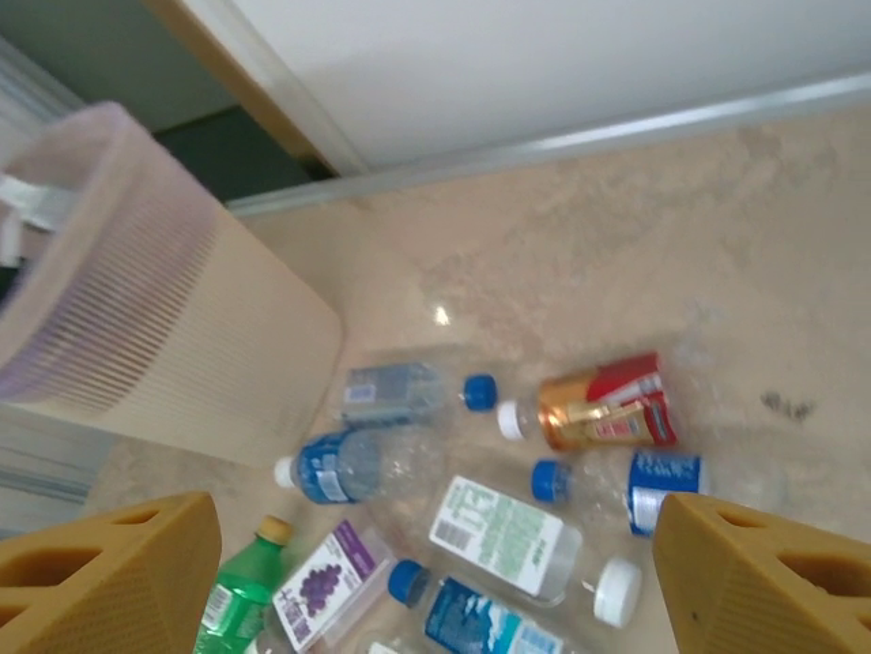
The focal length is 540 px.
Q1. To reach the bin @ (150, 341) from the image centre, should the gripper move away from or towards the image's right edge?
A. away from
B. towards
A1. A.

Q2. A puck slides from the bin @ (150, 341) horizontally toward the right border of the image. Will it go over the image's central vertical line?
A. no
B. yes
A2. B.

